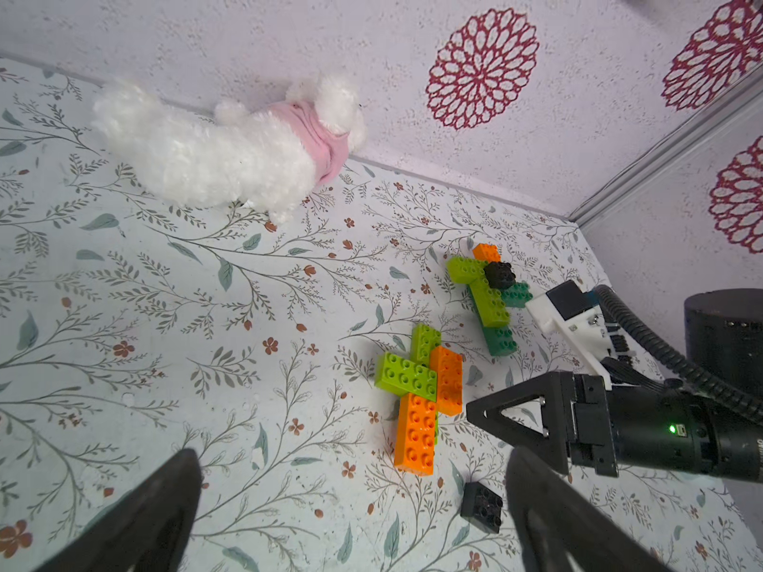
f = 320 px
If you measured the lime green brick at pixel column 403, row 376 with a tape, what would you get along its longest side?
0.069 metres.
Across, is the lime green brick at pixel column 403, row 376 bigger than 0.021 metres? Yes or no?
Yes.
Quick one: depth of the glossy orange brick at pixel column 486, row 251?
0.503 metres.
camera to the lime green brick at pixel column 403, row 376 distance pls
0.335 metres.
